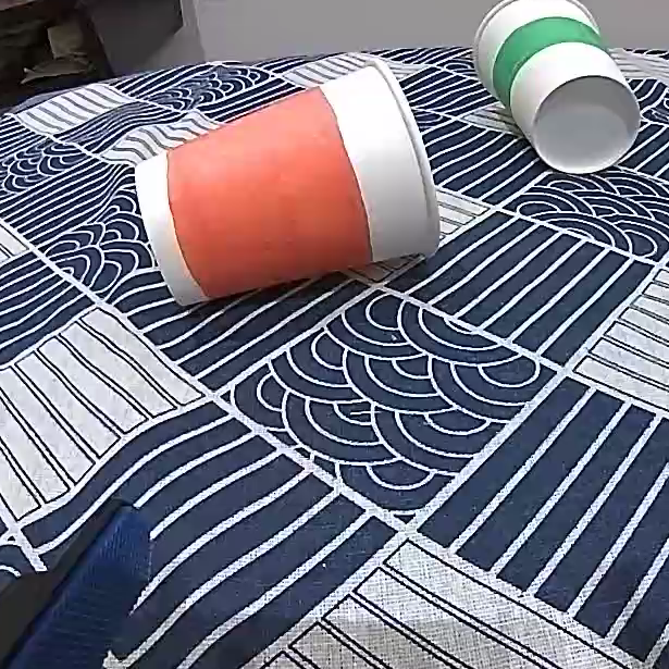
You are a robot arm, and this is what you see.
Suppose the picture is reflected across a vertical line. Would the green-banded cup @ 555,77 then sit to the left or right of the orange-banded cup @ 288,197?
left
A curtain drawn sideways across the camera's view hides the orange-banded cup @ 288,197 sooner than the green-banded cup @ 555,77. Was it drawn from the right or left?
left
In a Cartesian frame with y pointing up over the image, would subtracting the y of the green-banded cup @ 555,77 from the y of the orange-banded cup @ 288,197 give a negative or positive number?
negative
